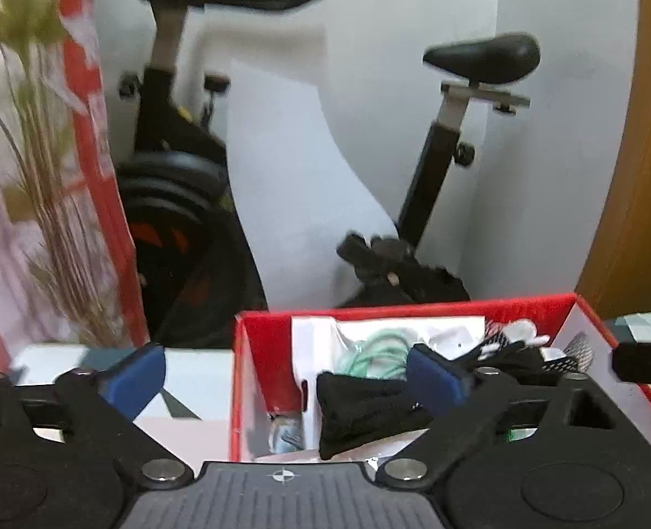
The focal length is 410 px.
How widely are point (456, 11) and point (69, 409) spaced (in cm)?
115.9

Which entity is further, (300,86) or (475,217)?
(475,217)

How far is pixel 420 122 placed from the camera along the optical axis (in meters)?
1.051

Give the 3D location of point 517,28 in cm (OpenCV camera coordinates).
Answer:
(50.3, -58.5, 83.7)

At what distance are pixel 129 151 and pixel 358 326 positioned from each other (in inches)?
26.84

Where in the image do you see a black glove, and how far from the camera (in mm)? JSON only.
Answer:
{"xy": [359, 411], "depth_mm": 230}

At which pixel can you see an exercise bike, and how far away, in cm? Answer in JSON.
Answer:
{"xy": [436, 166], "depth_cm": 82.8}

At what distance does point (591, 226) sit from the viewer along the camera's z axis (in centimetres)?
66.9

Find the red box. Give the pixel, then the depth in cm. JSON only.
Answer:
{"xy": [402, 313], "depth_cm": 31.0}

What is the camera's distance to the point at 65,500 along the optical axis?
45 millimetres

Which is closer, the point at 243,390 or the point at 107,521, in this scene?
the point at 107,521

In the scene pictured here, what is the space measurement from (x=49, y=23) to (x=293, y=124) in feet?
1.893

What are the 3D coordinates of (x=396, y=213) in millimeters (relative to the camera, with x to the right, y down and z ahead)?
(202, -144, 1152)

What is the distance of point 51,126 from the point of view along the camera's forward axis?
435 millimetres

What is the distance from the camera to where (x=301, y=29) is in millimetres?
904

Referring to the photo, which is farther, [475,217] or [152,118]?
[475,217]

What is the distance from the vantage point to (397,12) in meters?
0.899

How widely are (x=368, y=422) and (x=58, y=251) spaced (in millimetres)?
480

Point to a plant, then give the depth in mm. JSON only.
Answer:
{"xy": [34, 100], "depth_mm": 389}

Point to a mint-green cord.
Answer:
(370,348)

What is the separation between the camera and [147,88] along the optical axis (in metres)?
0.683

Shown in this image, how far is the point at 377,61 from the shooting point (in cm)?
96.2
